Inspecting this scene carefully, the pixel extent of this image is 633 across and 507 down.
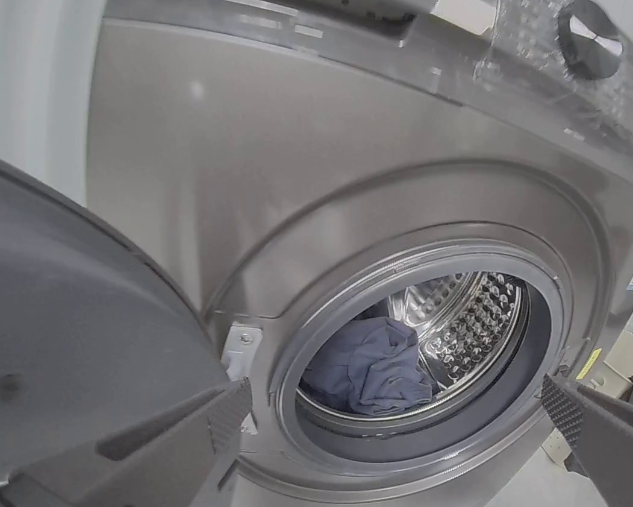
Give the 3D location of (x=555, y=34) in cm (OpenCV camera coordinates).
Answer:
(14.6, -14.1, 13.2)

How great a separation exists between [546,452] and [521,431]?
530 mm

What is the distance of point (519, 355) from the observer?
34.3 cm

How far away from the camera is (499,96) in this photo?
0.154 metres

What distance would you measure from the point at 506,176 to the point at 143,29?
242 mm

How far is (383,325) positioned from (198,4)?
52.4 centimetres

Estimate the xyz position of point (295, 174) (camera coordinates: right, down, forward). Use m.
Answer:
(-0.013, -0.044, 0.175)

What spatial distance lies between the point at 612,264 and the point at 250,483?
466 mm

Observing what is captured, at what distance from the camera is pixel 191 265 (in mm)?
197

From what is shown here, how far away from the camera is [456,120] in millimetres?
163

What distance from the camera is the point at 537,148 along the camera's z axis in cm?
17.2

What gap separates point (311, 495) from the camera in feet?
1.138

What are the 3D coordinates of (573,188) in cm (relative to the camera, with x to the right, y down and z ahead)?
(20.1, -5.0, 19.1)

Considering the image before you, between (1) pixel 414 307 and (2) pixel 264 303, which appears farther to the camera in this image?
(1) pixel 414 307

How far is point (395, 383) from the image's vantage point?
462 millimetres

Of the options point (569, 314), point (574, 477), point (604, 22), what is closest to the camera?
point (604, 22)

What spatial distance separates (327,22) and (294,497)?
0.463m

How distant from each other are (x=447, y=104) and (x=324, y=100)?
0.235 feet

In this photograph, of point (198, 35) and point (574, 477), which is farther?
point (574, 477)

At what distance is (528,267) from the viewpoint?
0.742 ft

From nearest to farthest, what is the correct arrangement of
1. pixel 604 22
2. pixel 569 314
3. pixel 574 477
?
1. pixel 604 22
2. pixel 569 314
3. pixel 574 477

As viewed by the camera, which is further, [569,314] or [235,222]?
[569,314]

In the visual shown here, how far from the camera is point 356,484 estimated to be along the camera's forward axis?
1.141 feet
